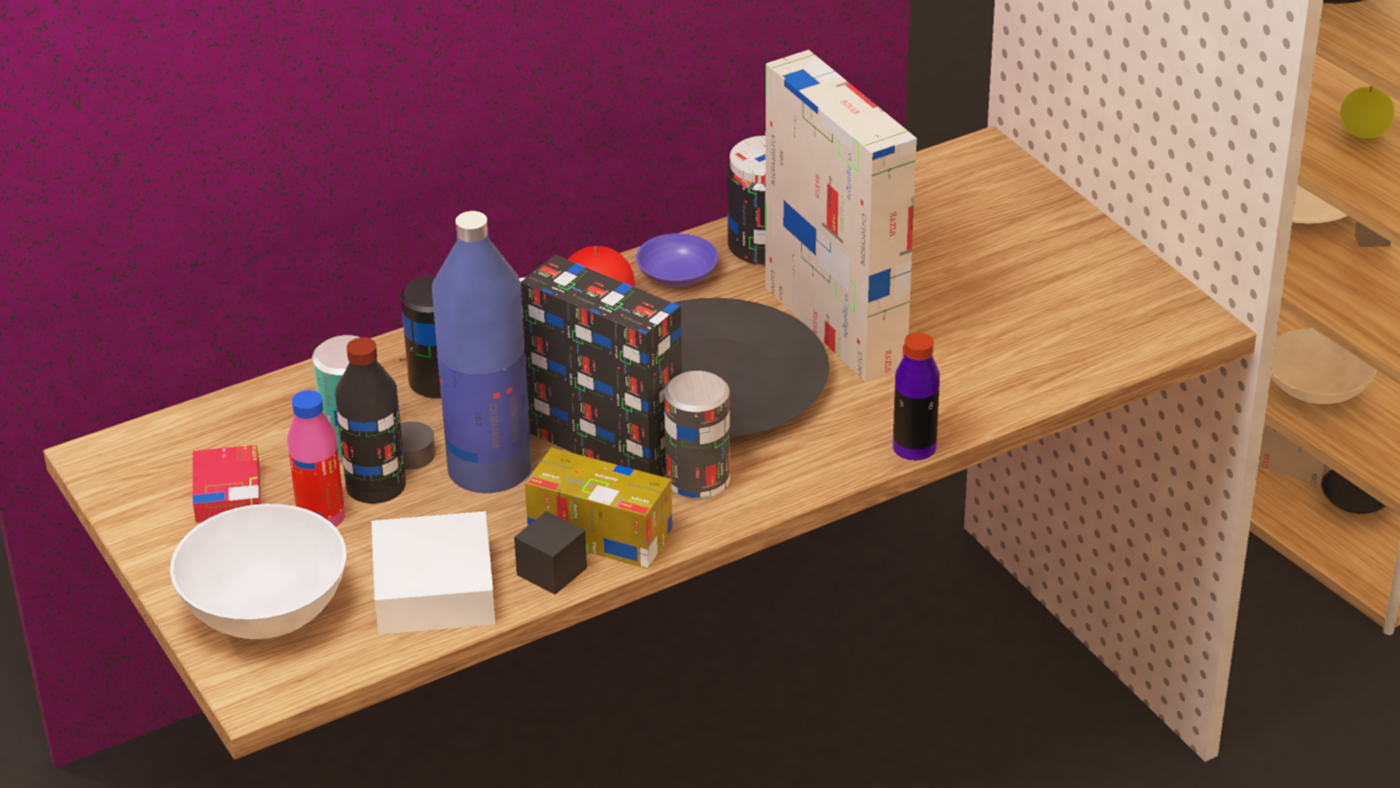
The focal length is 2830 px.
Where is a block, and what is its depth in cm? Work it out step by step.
Location: (550, 552)
Edges: (516, 535), (584, 569)
Apparent span = sqrt((584 - 516)**2 + (569 - 535)**2) = 76 px
Actual span ~ 7.8 cm
Distance = focal length * actual span / apparent span = 2830 * 7.8 / 76 = 290.4 cm
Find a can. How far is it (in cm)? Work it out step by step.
Location: (697, 434)
Edges: (697, 371), (697, 498)
Apparent span = 498 - 371 = 127 px
Actual span ~ 13.3 cm
Distance = focal length * actual span / apparent span = 2830 * 13.3 / 127 = 296.4 cm
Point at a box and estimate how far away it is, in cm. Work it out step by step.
Location: (838, 213)
Edges: (839, 357), (841, 77)
Apparent span = sqrt((841 - 839)**2 + (357 - 77)**2) = 280 px
Actual span ~ 31.3 cm
Distance = focal length * actual span / apparent span = 2830 * 31.3 / 280 = 316.4 cm
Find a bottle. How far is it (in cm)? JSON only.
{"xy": [315, 459], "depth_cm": 282.7}
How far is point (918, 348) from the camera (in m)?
2.89
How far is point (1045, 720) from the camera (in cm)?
358.7
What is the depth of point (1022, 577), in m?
3.79
